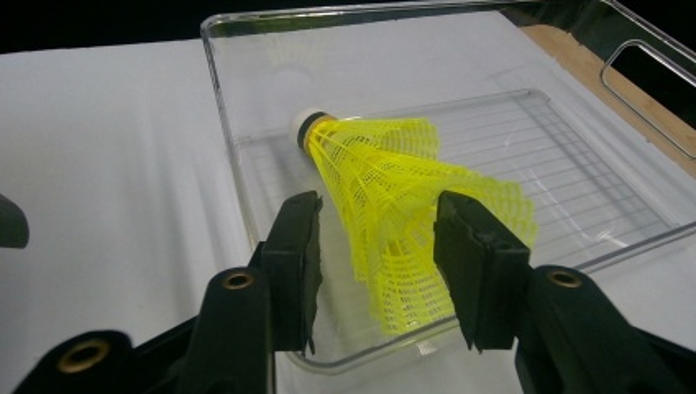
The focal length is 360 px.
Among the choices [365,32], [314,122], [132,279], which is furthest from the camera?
[365,32]

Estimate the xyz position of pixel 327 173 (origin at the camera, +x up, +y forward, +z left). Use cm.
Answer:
(1.2, 17.0, 0.9)

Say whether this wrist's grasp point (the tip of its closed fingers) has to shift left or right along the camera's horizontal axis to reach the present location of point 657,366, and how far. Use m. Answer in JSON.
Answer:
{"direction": "right", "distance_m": 0.033}

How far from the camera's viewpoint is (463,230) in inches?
3.26

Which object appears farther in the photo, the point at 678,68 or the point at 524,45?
the point at 524,45

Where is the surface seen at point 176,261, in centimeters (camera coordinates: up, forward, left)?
(-3.1, 17.1, 8.2)

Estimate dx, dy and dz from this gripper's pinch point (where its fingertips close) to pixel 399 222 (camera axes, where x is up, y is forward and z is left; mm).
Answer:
(-1, 23, -11)

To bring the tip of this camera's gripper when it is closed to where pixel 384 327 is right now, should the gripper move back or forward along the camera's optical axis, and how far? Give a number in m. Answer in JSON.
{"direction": "forward", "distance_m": 0.051}

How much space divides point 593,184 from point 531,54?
15.7 centimetres

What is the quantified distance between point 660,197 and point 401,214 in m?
0.218

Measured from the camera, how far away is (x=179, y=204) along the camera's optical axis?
189 millimetres

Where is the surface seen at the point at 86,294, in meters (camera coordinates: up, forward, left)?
(-0.043, 0.156, 0.115)

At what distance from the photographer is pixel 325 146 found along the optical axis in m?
0.175

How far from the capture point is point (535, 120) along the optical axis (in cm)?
27.5

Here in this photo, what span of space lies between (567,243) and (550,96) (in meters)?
0.151

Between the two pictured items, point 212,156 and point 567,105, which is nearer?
point 212,156

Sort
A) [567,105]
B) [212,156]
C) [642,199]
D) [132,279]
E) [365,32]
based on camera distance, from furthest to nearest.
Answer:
[365,32] → [567,105] → [642,199] → [212,156] → [132,279]

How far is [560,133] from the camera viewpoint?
0.268 meters

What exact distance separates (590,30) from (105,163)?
319 millimetres

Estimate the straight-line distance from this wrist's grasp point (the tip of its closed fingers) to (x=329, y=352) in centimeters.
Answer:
7.5

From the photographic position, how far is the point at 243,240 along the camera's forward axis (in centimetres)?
18.2

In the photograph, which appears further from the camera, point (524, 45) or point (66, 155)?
point (524, 45)

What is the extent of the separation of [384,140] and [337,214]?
0.170ft

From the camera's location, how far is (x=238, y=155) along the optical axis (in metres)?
0.214

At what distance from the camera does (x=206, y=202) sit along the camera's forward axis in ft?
0.631

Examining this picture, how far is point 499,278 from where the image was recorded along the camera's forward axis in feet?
0.236

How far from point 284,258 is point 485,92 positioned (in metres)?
0.267
